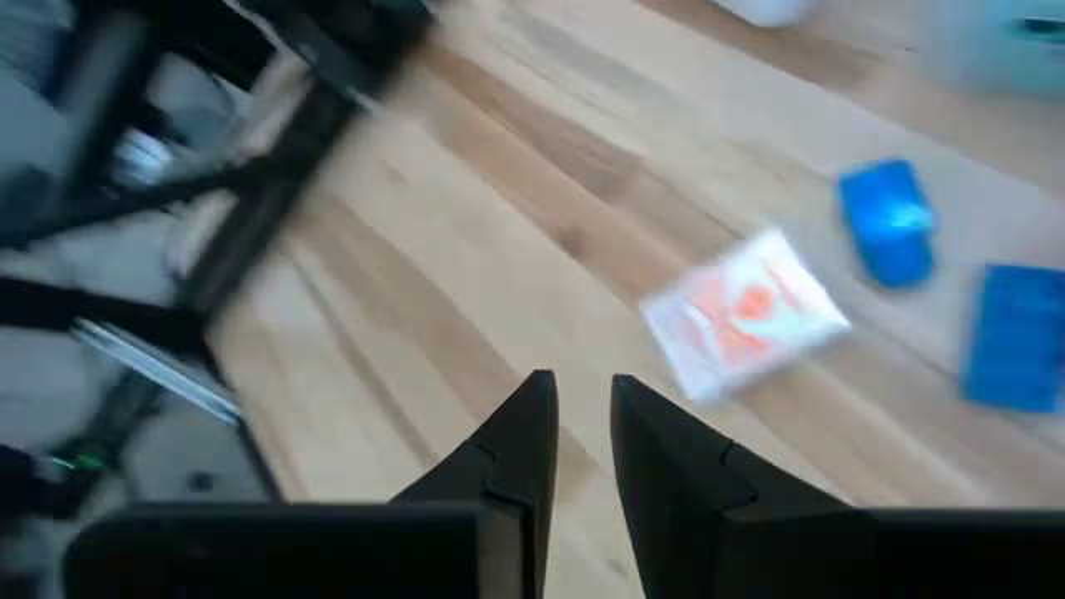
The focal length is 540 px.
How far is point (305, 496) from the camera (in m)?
0.459
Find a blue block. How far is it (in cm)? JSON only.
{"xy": [1010, 375], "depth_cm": 23.9}
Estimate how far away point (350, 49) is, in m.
0.500
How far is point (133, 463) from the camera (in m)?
0.596
